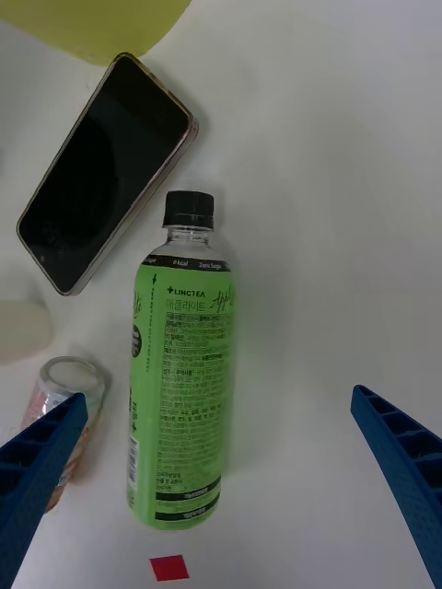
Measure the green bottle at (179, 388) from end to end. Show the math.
Physical size ≈ 20.0 cm
Edge pixels: (172, 528), (189, 191)
Size in the image = √((189 − 172)² + (528 − 191)²) = 337 px
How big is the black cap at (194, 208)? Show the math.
Physical size ≈ 2.8 cm
Edge pixels: (166, 207), (213, 210)
Size in the image = √((213 − 166)² + (210 − 207)²) = 47 px
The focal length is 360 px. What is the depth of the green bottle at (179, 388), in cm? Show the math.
Distance = focal length × physical size / size in the image = 360 × 20.0 / 337 = 21.4 cm
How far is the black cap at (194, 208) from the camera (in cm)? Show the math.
Distance = focal length × physical size / size in the image = 360 × 2.8 / 47 = 21.4 cm
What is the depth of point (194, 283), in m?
0.201
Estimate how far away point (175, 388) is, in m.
0.205
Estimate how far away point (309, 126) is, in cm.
22.1
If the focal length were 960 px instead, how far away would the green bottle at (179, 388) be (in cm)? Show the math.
Distance = focal length × physical size / size in the image = 960 × 20.0 / 337 = 57.0 cm
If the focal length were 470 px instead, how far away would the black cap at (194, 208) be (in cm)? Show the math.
Distance = focal length × physical size / size in the image = 470 × 2.8 / 47 = 28.0 cm
